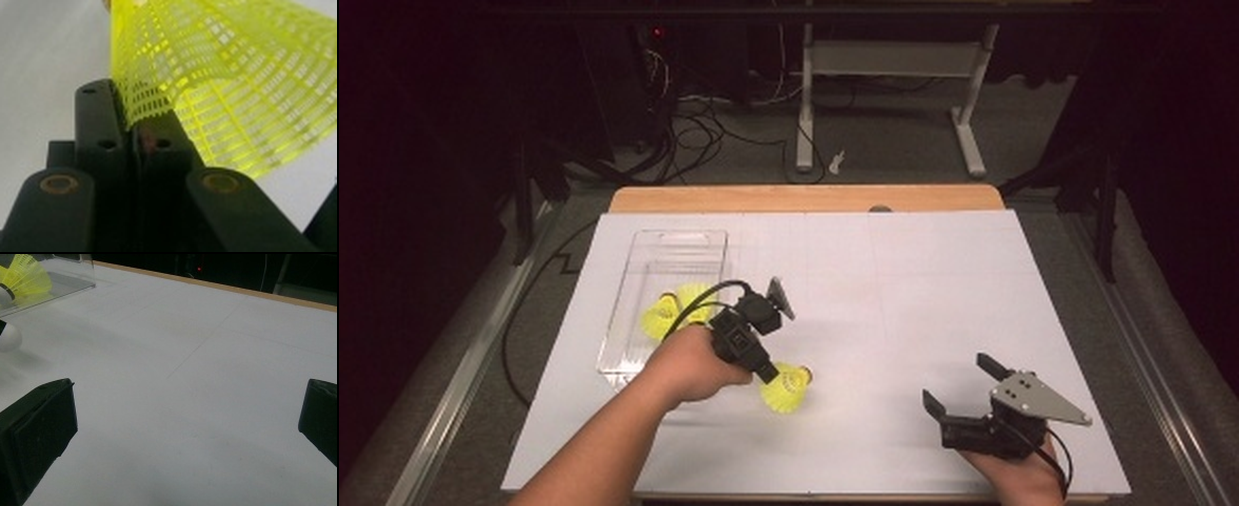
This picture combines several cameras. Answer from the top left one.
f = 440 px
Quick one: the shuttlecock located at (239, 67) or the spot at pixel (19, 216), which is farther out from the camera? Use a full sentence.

For the spot at pixel (19, 216) versus the shuttlecock located at (239, 67), the deeper object is the shuttlecock located at (239, 67).

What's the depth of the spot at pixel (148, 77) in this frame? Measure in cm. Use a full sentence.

In this image, the depth of the spot at pixel (148, 77) is roughly 10.2 cm.

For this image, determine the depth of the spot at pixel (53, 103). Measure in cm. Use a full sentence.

The camera is separated from the spot at pixel (53, 103) by 15.9 cm.

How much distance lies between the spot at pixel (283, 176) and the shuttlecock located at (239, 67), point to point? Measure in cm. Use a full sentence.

A straight line from the spot at pixel (283, 176) to the shuttlecock located at (239, 67) would be 11.4 cm long.

